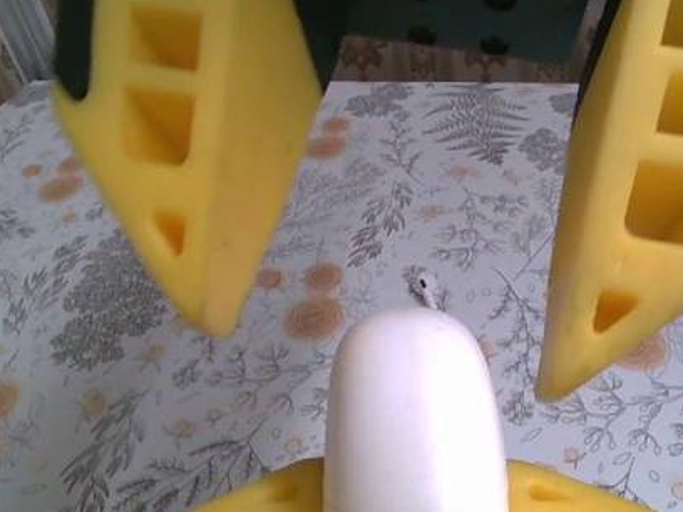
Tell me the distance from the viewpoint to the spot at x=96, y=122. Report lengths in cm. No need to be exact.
9 cm.
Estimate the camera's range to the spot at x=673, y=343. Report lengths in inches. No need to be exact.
15 in.
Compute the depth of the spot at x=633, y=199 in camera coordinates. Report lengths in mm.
85 mm.
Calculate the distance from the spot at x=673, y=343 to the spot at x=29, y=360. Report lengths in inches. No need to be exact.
16 in.
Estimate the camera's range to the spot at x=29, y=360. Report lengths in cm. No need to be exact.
45 cm.
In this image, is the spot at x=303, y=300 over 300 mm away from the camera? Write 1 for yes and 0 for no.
1
